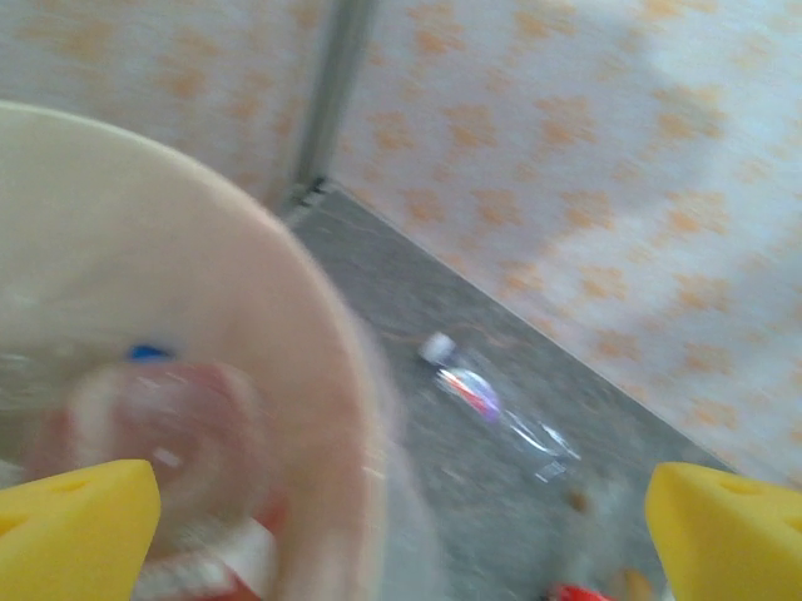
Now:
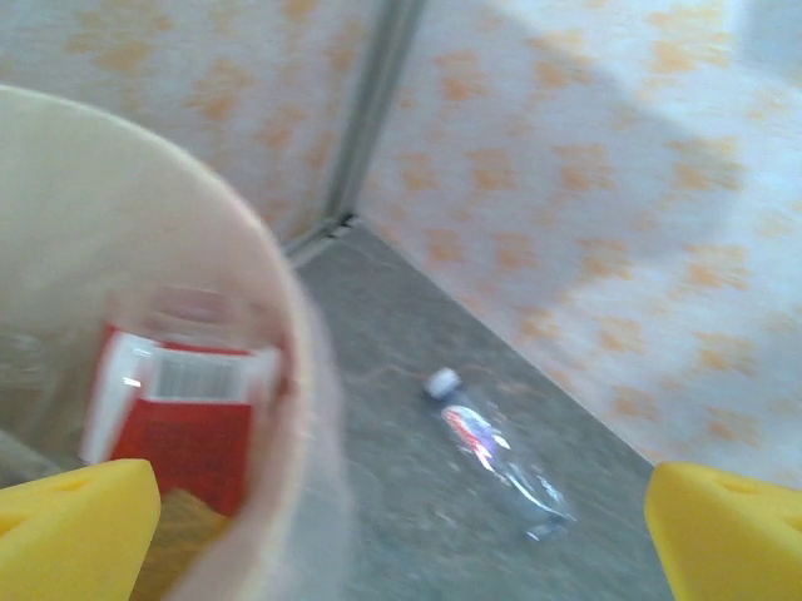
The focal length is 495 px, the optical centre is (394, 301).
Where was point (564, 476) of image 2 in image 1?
[557, 420]
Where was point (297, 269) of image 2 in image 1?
hidden
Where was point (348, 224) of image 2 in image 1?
[321, 190]
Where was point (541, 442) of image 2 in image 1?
[533, 391]
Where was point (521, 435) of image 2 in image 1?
[515, 386]
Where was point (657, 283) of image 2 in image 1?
[639, 231]
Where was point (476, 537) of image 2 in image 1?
[483, 489]
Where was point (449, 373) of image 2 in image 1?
[444, 338]
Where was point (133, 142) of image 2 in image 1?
[128, 149]
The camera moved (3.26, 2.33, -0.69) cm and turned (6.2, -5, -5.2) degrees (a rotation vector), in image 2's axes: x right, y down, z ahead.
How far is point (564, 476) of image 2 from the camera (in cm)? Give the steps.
Match in image 1: (557, 420)
Lens distortion: small
Corrected for the turn = (557, 420) rotated by (-6.2, 5, 5.2) degrees = (598, 501)
Disparity in x = 598 - 564 = 34 px
Pixels from centre = 598 - 394 = 204 px
Depth = (focal length * move right - pixels from centre * move ahead) / disparity = (495 * 3.26 - 204 * (-0.69)) / 34 = (1613.7 - (-140.76)) / 34 = 1754.46 / 34 = 51.6 cm
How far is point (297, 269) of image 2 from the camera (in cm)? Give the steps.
Match in image 1: hidden, so can't triangulate
Depth ≈ 56.2 cm
